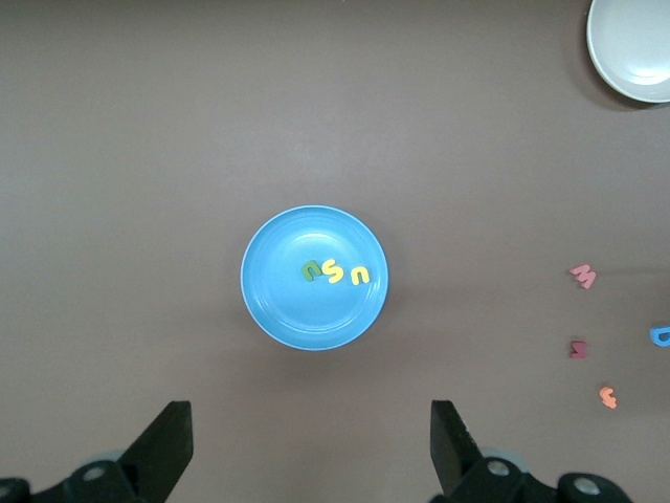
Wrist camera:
Would the tool's pointing direction hit within 5 cm of the blue plate at pixel (315, 269)? yes
Ignoring left-right and up-down, how far ahead of the fingers along the gripper's pointing direction is the blue plate at pixel (315, 269)? 39.7 cm
